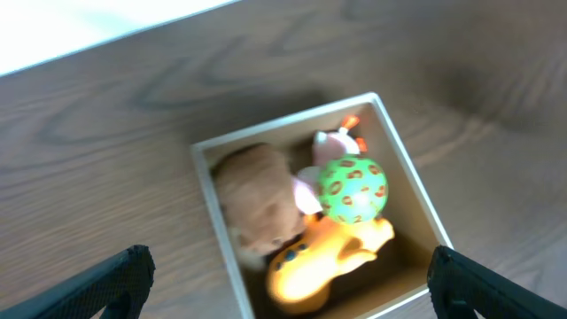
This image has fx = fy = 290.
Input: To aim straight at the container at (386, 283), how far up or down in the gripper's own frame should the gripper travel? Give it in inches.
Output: Down 7.1 inches
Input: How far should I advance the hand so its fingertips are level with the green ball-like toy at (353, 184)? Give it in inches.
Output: 6.1 inches
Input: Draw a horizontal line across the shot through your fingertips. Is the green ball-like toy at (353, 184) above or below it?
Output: Above
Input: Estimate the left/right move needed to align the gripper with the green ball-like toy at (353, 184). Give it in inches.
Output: Right 2.5 inches
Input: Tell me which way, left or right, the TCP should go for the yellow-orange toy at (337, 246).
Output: Right
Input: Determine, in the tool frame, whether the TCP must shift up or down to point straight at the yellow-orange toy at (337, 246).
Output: Down
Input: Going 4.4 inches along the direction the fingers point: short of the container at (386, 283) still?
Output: Yes
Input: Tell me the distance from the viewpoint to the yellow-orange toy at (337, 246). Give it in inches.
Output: 11.0 inches
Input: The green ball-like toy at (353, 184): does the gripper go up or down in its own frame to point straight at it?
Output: Down
